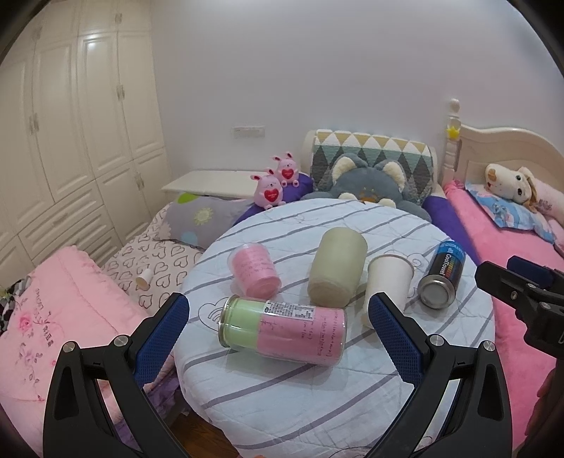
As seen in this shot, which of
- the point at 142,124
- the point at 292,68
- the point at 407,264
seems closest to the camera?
the point at 407,264

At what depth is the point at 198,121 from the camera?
151.2cm

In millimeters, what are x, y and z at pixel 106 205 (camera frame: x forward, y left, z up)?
(1346, 1382, 215)

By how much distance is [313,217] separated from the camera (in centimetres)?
49.3

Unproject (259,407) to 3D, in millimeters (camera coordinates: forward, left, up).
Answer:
(176, 20, -188)

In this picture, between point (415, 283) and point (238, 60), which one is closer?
point (415, 283)

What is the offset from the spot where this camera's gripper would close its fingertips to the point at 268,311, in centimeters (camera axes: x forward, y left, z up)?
(8.7, 1.0, -4.9)

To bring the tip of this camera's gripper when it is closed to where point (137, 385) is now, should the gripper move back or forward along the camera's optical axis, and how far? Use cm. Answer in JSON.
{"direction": "back", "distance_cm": 8.8}

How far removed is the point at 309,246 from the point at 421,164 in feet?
2.990

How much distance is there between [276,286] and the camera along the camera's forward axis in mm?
303

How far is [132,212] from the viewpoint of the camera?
1.607 metres

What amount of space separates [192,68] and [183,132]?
587mm

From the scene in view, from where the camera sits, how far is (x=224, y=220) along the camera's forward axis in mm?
1096

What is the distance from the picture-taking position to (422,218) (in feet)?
2.539

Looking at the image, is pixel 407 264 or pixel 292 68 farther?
pixel 292 68

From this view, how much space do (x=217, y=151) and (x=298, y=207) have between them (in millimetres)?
1325

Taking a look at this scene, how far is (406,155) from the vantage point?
931 mm

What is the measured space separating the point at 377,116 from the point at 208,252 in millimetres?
1161

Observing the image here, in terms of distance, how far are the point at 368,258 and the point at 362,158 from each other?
0.821m

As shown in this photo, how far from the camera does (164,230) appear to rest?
1217mm

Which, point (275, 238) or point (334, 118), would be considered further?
point (334, 118)

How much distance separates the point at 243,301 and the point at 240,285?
6.1 centimetres

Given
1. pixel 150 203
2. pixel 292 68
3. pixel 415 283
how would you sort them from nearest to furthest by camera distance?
pixel 415 283 → pixel 292 68 → pixel 150 203

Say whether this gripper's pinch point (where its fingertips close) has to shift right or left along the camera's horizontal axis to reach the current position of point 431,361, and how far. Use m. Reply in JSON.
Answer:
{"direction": "right", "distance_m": 0.056}

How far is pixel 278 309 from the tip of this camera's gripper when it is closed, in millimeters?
101

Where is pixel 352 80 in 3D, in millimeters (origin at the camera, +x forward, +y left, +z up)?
(956, -424, 856)

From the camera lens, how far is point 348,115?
108.5 cm
